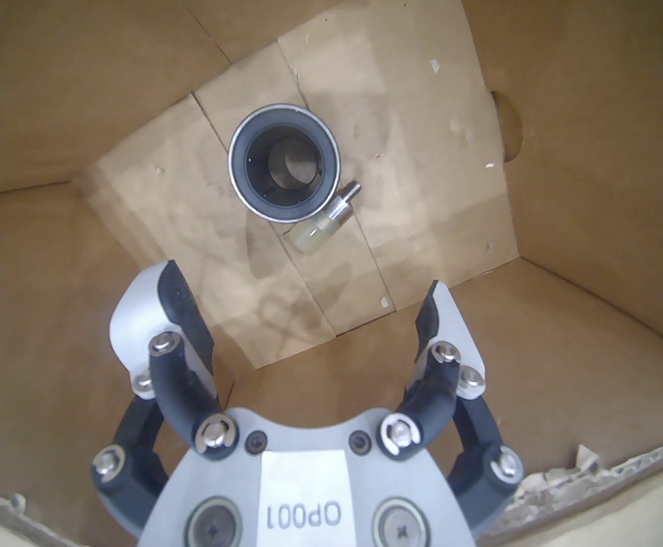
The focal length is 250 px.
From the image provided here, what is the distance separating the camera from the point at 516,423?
0.116 metres

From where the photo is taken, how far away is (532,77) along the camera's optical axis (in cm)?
12.2

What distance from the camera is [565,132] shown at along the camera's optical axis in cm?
12.0

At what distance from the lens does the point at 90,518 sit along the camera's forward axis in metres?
0.101

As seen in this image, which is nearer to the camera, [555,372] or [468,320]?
[555,372]

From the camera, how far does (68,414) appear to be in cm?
11.5

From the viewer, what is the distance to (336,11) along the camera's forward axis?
138 millimetres

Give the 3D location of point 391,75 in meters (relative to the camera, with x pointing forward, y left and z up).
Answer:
(0.153, -0.049, 0.123)

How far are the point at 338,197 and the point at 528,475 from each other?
0.565ft

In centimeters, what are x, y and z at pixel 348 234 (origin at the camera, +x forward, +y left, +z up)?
(19.4, -2.6, 2.8)

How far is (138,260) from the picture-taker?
0.196 metres

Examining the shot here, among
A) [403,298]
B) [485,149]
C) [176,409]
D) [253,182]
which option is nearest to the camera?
[176,409]

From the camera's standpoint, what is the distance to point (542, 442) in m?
0.105

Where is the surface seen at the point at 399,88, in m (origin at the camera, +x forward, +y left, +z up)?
(0.156, -0.055, 0.117)

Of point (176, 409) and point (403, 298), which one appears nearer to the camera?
point (176, 409)

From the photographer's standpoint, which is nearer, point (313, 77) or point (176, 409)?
point (176, 409)

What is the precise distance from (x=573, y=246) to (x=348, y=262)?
0.489 ft

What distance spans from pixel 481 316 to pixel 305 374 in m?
0.147

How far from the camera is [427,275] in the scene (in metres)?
0.211

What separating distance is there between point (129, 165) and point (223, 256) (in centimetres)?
8.9

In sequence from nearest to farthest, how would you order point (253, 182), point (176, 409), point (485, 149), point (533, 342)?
point (176, 409) → point (253, 182) → point (533, 342) → point (485, 149)

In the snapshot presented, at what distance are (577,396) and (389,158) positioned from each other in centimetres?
17.2

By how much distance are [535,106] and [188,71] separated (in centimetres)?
19.5
